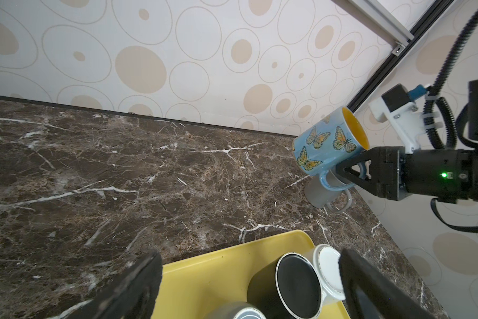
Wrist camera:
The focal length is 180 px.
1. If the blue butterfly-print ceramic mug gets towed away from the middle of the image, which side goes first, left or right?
right
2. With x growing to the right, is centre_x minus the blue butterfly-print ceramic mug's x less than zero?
yes
